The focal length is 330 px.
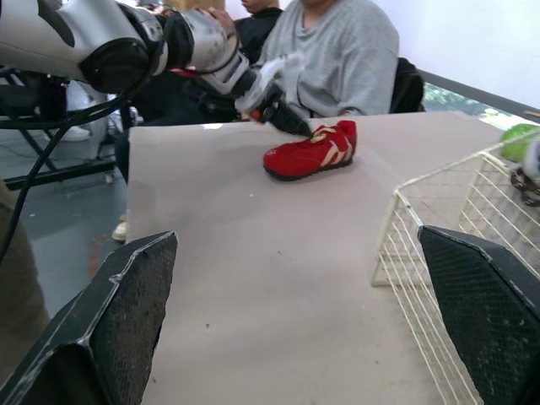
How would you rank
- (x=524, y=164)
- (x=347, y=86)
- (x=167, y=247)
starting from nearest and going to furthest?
1. (x=167, y=247)
2. (x=524, y=164)
3. (x=347, y=86)

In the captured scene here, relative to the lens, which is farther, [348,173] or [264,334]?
[348,173]

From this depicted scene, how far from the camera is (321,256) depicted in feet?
1.102

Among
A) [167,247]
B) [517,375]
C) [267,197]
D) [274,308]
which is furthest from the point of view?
[267,197]

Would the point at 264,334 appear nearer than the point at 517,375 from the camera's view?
No

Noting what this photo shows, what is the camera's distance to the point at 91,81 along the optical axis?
0.297m

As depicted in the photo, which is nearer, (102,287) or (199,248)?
(102,287)

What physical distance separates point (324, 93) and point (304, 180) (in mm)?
484

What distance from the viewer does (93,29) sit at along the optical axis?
0.275 m

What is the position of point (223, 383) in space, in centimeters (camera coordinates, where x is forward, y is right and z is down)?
(22.9, -3.2, 12.4)

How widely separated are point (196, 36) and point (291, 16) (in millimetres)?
635

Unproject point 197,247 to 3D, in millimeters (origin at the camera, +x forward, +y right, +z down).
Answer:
(340, -74, 43)

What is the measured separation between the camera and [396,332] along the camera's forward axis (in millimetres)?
269

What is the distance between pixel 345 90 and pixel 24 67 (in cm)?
70.2

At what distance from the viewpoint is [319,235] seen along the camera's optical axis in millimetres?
364

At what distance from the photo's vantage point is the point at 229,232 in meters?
0.362

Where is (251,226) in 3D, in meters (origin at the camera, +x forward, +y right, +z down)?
(0.372, -0.021, 0.024)

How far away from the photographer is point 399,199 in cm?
26.0

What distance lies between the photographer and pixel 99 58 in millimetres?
284

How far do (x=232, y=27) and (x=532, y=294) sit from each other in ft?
1.523

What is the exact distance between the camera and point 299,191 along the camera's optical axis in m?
0.438

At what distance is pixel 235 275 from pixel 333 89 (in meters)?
0.683

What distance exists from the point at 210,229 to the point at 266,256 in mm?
73
